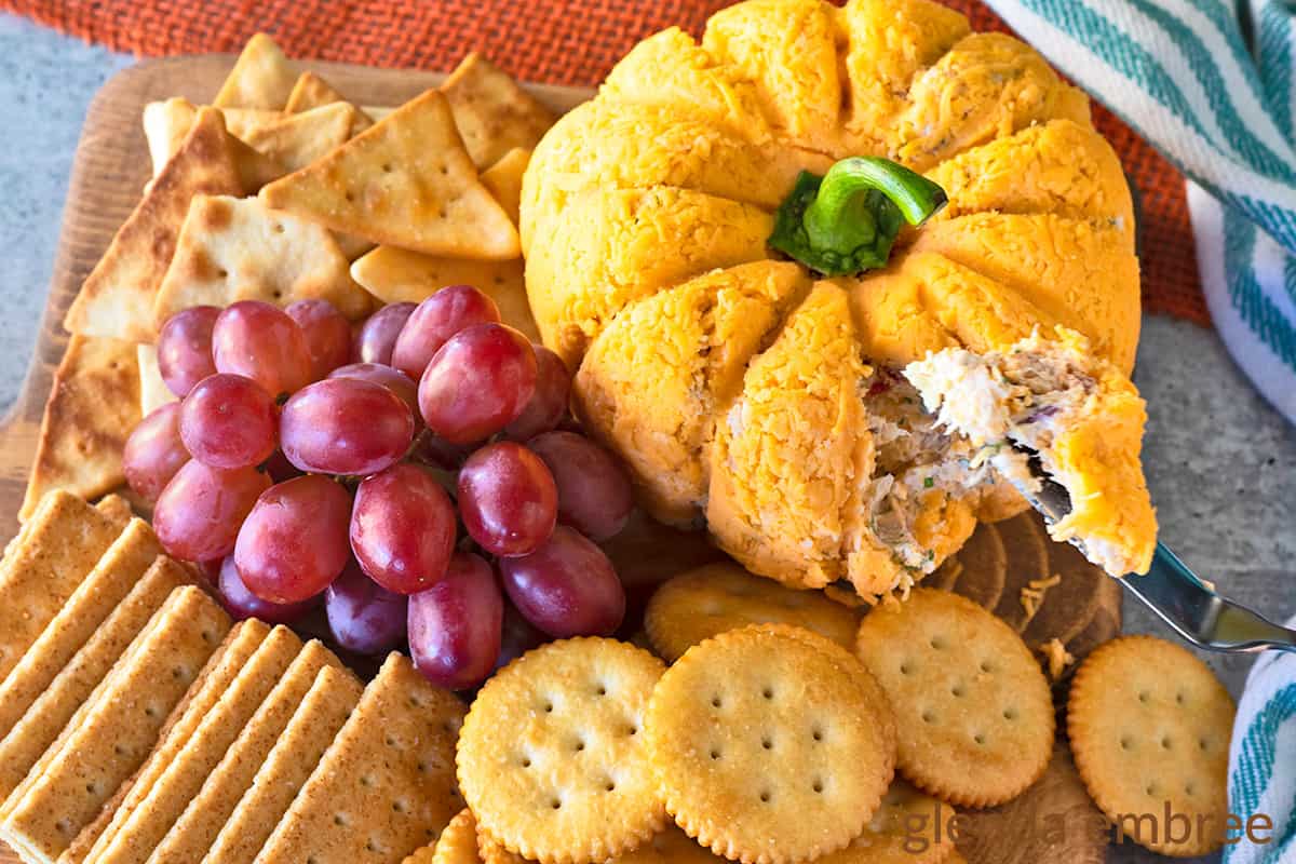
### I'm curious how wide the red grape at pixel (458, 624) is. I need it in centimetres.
1.9 centimetres

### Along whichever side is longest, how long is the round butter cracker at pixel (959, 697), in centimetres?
5.0 centimetres

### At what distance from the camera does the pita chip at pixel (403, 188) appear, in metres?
0.470 metres

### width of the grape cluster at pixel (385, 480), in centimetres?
10.4 centimetres

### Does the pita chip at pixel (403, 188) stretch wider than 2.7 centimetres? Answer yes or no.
Yes

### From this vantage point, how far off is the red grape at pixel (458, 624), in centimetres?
40.3 centimetres

